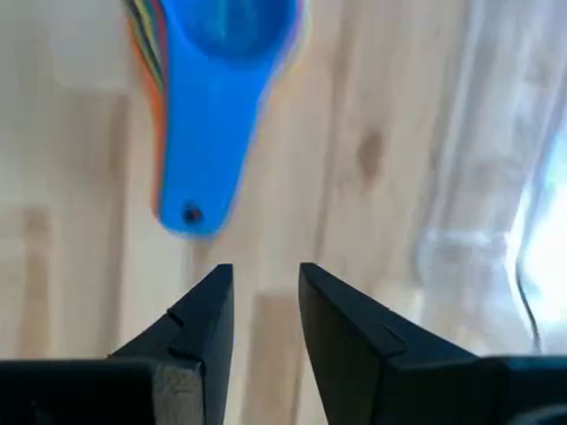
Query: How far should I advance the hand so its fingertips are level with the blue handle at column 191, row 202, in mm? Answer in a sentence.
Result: For the fingertips to be even with the blue handle at column 191, row 202, the arm must advance 72 mm.
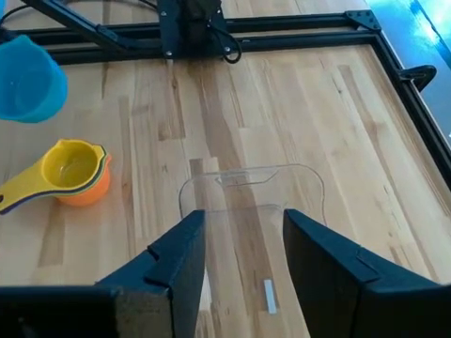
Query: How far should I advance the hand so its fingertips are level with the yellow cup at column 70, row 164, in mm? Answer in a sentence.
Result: For the fingertips to be even with the yellow cup at column 70, row 164, the arm must advance 294 mm.
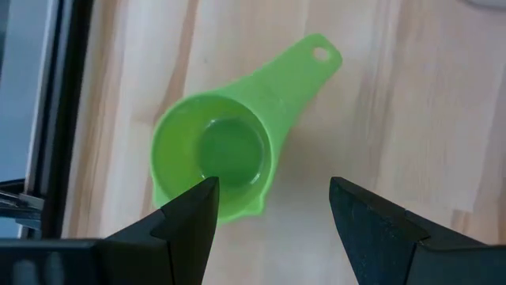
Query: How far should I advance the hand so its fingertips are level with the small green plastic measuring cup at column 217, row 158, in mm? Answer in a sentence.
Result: For the fingertips to be even with the small green plastic measuring cup at column 217, row 158, the arm must advance 88 mm.
